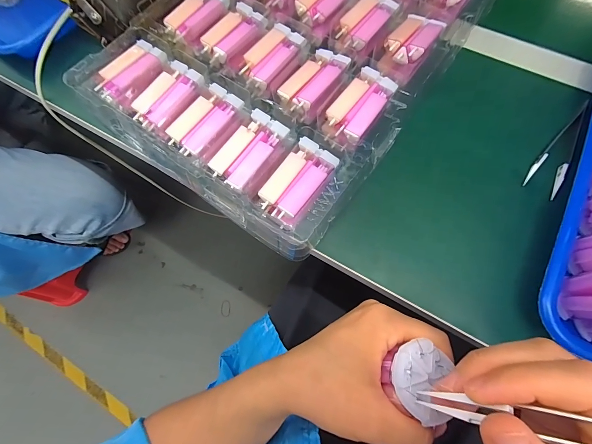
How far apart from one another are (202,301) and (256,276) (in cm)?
20.4

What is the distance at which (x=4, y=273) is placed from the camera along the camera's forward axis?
647 mm

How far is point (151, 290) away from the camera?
1020 mm

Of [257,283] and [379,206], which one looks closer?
[379,206]

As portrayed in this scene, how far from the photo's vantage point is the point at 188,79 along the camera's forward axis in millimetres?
281

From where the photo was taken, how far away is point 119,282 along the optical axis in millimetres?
1027

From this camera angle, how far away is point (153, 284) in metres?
1.026

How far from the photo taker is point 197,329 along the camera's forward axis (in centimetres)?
98.5

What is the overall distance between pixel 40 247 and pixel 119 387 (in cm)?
62.8

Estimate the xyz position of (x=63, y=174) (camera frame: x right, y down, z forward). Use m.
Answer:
(-0.447, -0.092, 0.556)

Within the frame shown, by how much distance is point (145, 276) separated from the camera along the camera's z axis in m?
1.034

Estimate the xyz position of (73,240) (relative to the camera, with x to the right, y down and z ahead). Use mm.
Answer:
(-452, 38, 587)

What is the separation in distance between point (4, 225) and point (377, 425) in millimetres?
690

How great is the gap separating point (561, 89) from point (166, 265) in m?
1.089

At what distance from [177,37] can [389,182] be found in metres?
0.270

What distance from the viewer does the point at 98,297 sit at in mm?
1024

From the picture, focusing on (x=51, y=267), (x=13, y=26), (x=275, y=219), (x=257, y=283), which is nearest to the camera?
(x=275, y=219)

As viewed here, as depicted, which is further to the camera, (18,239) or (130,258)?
(130,258)

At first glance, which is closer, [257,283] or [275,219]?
[275,219]

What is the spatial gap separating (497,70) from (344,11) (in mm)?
189

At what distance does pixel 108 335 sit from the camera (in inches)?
40.67

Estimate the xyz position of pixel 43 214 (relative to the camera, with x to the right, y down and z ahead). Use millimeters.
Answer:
(-466, -14, 532)

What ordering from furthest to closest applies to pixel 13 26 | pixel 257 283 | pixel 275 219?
pixel 257 283
pixel 13 26
pixel 275 219
